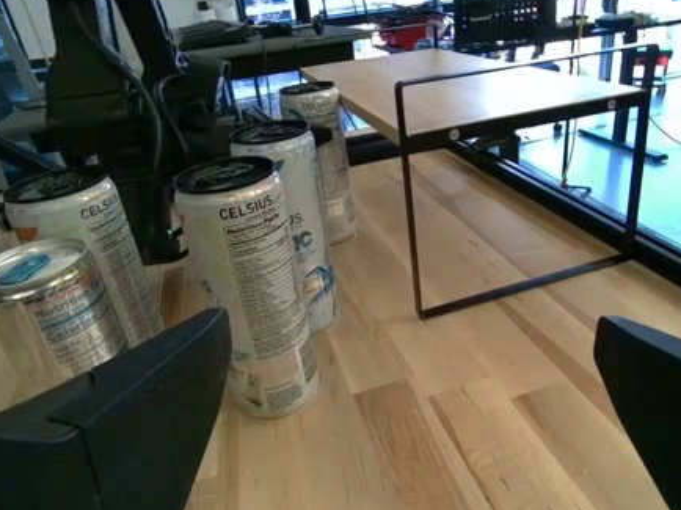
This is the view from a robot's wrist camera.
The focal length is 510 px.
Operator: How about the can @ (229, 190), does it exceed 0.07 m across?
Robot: No
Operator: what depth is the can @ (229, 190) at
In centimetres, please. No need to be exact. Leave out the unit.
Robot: 25
